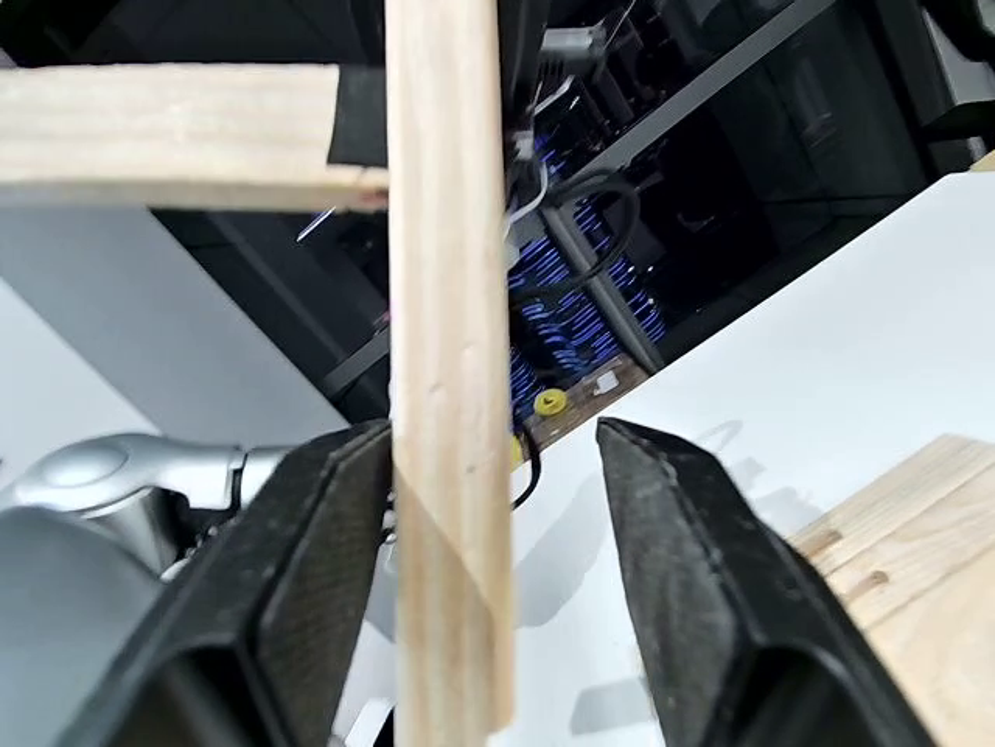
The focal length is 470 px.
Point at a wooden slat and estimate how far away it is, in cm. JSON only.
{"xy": [443, 97], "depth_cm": 9.4}
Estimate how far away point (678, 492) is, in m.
0.066
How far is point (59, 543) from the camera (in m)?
0.226
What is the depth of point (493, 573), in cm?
8.7
